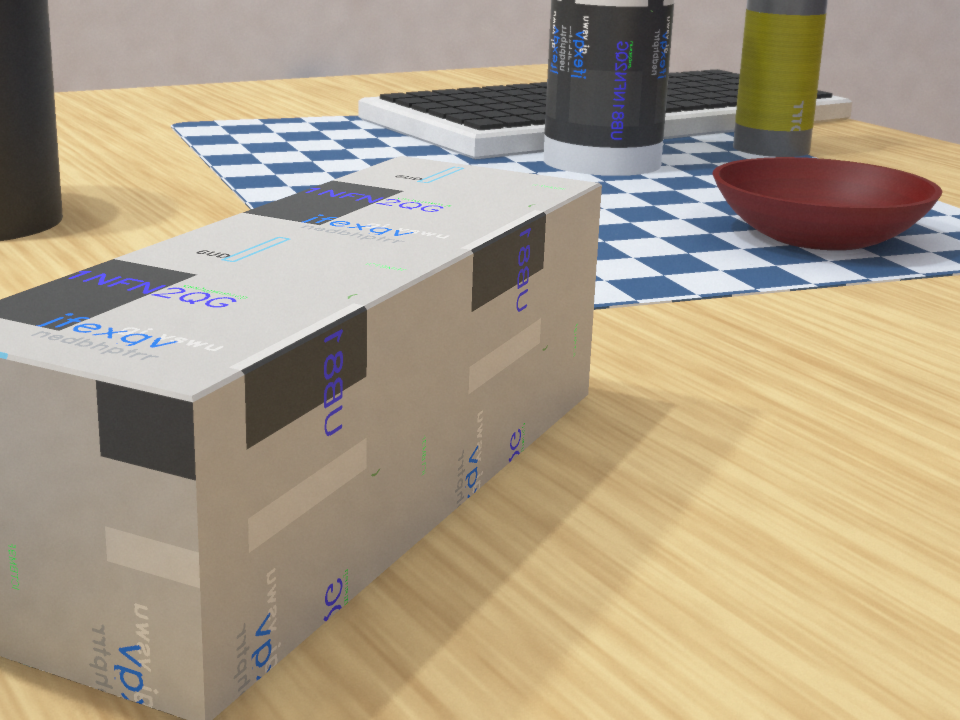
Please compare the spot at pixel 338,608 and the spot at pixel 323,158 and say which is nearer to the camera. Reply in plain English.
It looks like the spot at pixel 338,608 is nearer.
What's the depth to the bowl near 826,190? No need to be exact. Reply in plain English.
The depth is 68 centimeters.
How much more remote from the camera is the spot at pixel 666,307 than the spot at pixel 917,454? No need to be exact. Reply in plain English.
Close to 13 centimeters.
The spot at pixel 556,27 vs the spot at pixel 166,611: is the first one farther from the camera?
yes
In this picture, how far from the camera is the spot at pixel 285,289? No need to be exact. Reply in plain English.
31 centimeters or so.
